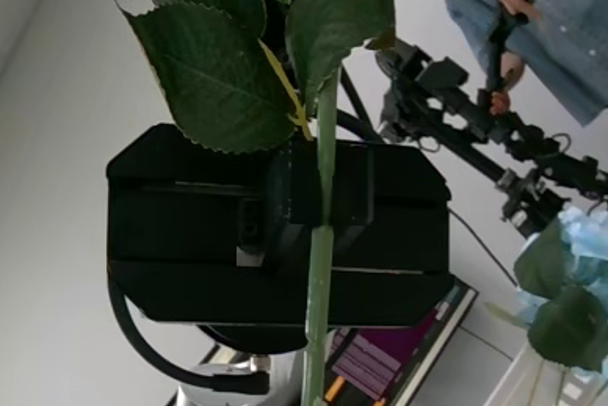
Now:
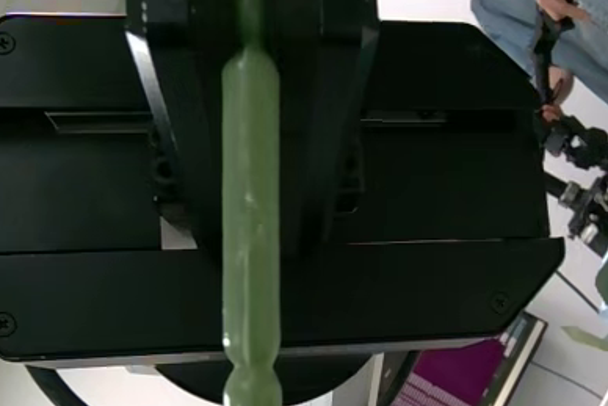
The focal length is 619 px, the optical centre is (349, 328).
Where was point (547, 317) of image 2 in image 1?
[479, 287]
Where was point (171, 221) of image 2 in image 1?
[244, 250]
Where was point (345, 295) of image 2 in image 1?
[337, 301]
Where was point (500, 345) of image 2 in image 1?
[432, 309]
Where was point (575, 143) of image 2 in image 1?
[515, 137]
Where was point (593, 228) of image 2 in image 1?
[522, 214]
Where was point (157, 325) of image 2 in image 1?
[235, 310]
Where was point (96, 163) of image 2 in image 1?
[205, 216]
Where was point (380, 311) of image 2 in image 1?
[354, 311]
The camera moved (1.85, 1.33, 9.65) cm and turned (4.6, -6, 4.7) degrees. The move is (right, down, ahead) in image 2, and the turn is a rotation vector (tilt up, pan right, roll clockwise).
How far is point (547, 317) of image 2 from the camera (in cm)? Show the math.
Same point in image 1: (479, 287)
Lens distortion: small
Corrected for the turn = (479, 287) rotated by (-4.6, 6, -4.7) degrees = (546, 323)
Disparity in y = 323 - 317 = 6 px, too small to triangulate
Estimated depth ~ 218.8 cm
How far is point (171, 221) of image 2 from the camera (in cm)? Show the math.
Same point in image 1: (244, 250)
Lens distortion: small
Corrected for the turn = (244, 250) rotated by (-4.6, 6, -4.7) degrees = (306, 307)
Disparity in x = 306 - 171 = 135 px
Pixels from centre = 306 - 349 = -43 px
Depth = (focal length * move right - pixels from centre * move ahead) / disparity = (619 * 1.85 - (-43) * 9.65) / 135 = (1145.15 - (-414.95)) / 135 = 1560.1 / 135 = 11.6 cm
